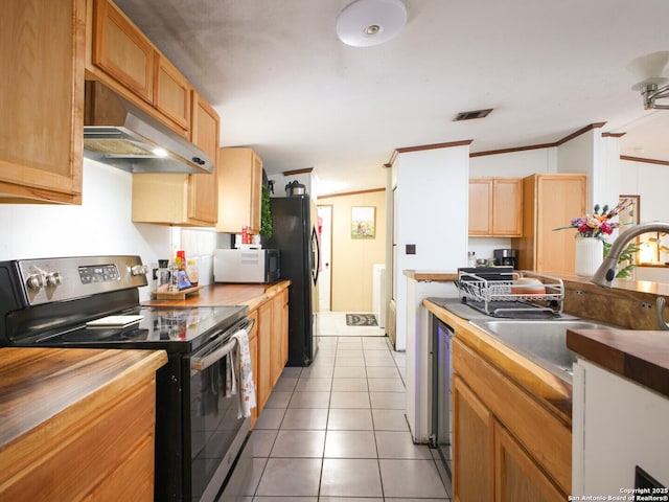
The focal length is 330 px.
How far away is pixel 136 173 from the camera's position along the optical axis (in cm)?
178

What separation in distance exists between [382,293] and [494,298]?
137 inches

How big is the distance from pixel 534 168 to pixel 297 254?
3.47 meters

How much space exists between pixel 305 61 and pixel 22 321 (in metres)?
1.80

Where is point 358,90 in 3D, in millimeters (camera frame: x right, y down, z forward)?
(169, -1150, 2348)

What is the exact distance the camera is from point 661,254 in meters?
4.62

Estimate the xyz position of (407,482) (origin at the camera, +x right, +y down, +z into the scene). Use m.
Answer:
(0.36, 1.15, 1.63)

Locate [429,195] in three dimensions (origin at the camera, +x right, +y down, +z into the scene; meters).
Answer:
(1.11, -0.65, 3.83)

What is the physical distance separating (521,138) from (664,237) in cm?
275

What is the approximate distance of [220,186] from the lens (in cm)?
281

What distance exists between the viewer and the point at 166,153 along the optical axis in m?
1.40

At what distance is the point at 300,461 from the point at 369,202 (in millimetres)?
5033

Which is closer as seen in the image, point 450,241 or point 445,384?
point 445,384

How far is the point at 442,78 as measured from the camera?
7.58 ft

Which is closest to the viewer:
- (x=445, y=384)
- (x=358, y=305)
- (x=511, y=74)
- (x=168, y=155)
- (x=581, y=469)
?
(x=581, y=469)

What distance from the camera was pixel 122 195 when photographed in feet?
5.62

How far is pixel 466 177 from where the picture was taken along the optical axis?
12.5 ft

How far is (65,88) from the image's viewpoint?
38.3 inches

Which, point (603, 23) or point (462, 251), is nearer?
point (603, 23)

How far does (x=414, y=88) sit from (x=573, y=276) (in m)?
1.65

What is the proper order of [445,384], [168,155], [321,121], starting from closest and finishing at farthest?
[168,155], [445,384], [321,121]

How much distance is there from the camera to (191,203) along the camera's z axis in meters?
1.86

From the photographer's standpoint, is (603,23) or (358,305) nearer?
(603,23)
